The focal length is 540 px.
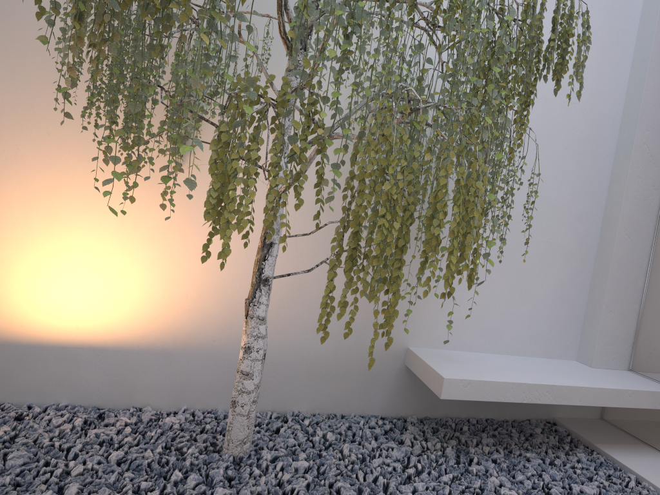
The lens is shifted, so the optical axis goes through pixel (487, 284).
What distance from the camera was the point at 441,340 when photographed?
3.24 meters

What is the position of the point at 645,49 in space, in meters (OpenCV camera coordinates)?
(1.00, -1.48, 3.40)

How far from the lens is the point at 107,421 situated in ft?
7.98

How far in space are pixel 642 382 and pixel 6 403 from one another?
3.20 meters

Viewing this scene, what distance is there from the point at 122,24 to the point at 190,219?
1.14 metres

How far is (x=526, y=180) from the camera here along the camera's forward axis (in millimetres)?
3328

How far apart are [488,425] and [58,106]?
2.71 m

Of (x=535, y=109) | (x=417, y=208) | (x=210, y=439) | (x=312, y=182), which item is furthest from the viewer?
(x=535, y=109)

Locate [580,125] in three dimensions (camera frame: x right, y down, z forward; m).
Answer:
(0.60, -1.00, 3.43)

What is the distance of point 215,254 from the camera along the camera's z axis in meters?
2.73

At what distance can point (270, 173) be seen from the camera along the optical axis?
1.49 metres

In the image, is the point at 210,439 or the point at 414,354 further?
the point at 414,354

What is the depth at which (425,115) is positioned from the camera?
1.73 m

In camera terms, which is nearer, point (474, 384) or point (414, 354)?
point (474, 384)

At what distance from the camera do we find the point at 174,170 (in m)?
1.77

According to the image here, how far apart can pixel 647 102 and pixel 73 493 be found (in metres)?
3.37

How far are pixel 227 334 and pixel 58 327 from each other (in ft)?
2.34

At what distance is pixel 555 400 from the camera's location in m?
2.78

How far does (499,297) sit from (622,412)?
3.75ft

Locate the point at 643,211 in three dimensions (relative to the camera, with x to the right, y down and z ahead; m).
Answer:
(1.02, -0.46, 3.46)

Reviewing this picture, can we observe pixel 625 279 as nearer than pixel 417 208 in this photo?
No

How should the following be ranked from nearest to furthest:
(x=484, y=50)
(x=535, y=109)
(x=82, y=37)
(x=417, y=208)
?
(x=82, y=37) < (x=484, y=50) < (x=417, y=208) < (x=535, y=109)

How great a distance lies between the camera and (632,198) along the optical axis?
341 centimetres
